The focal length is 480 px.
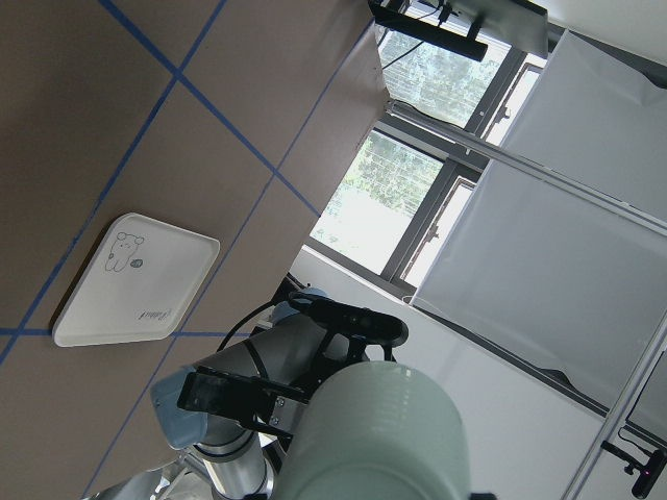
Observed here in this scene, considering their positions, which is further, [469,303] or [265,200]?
[469,303]

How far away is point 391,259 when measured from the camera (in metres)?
2.86

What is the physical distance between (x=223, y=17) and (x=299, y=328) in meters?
0.45

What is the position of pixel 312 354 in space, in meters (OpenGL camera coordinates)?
(-0.022, -0.103, -0.486)

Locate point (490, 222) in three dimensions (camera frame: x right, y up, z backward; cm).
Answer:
(84.2, 16.0, -260.1)

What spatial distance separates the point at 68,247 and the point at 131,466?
2.437ft

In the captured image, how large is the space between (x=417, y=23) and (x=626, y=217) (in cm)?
72.3

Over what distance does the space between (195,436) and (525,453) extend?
2.31 m

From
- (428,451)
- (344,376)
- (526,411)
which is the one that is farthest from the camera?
(526,411)

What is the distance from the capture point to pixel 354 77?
113.0 centimetres

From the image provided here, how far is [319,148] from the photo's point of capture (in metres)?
1.17

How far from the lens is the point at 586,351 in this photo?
2408 millimetres

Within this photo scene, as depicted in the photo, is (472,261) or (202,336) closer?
(202,336)

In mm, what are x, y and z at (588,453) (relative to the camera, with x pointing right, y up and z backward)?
(622, -493, -1177)

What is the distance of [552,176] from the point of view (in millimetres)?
1295

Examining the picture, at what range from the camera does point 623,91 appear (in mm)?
2576

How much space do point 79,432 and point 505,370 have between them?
6.768 feet

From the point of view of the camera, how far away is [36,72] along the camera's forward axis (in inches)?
18.86

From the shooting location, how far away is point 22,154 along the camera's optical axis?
0.51 metres

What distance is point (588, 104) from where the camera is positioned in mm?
2612

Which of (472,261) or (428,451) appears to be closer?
(428,451)

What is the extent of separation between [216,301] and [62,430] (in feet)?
1.27

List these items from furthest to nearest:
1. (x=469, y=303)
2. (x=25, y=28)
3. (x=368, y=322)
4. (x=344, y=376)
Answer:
(x=469, y=303), (x=25, y=28), (x=368, y=322), (x=344, y=376)
